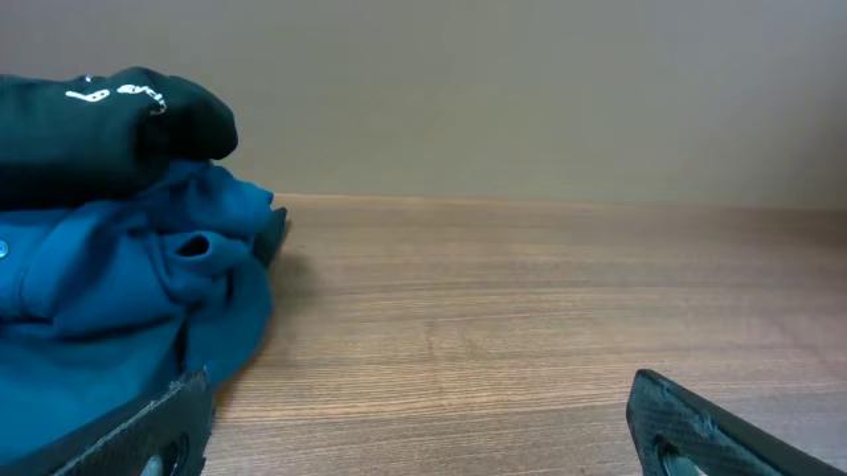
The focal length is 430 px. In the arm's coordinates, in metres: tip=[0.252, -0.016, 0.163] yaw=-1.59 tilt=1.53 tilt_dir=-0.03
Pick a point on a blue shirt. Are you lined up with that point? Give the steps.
Blue shirt: pixel (119, 291)
Where the gripper would land if lowered vertically: below the picture
Error right in the picture ≈ -0.166 m
Error up in the picture ≈ 0.133 m
Picture right, in the arm's axes = (cos(yaw), sin(yaw)) = (cos(-1.59), sin(-1.59)) = (-0.019, -1.000)
Picture up, in the arm's axes = (-sin(yaw), cos(yaw)) = (1.000, -0.019)
Move = error right × picture right + error up × picture up = -0.166 × (-0.019, -1.000) + 0.133 × (1.000, -0.019) = (0.136, 0.163) m
Goal = tip + move = (0.252, -0.016) + (0.136, 0.163) = (0.388, 0.147) m
Length of the move = √(0.136² + 0.163²) = 0.212 m
Lined up (within 0.02 m)? 0.212 ≥ 0.02, so no
